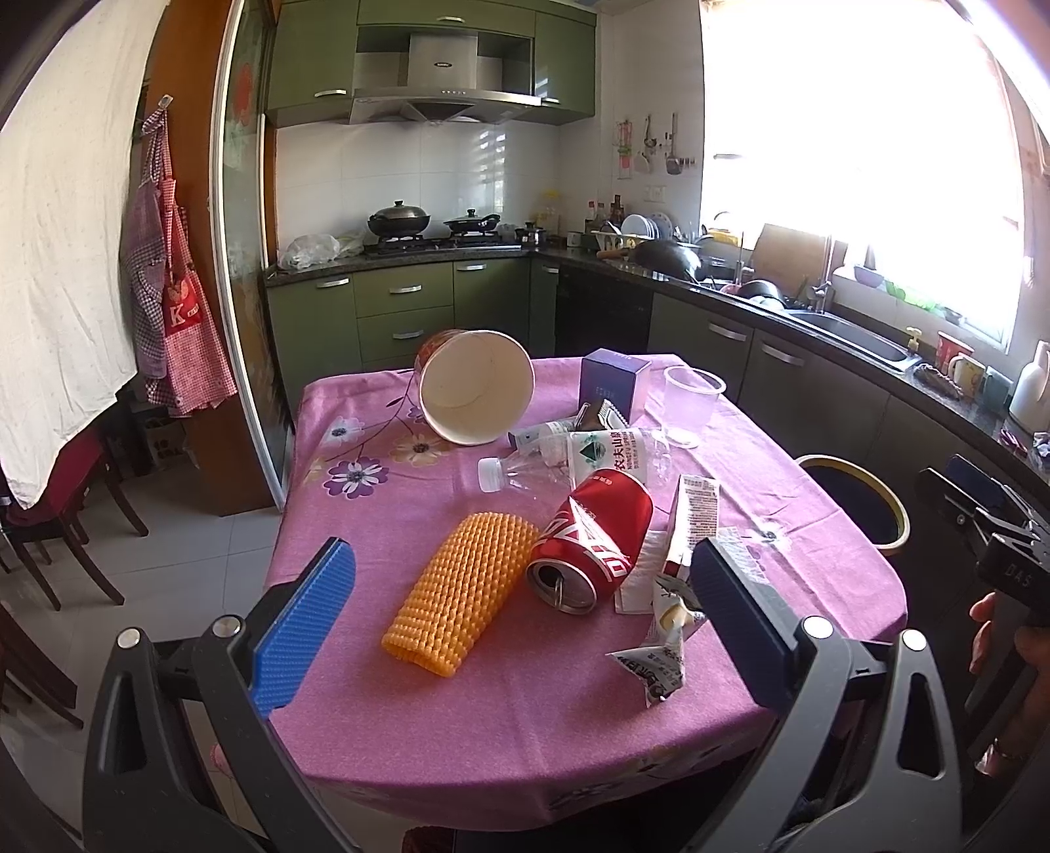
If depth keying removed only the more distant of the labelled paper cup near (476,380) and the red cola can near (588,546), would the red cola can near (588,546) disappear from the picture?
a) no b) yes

a

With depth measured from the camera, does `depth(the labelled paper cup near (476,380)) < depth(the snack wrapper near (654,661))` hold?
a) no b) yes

a

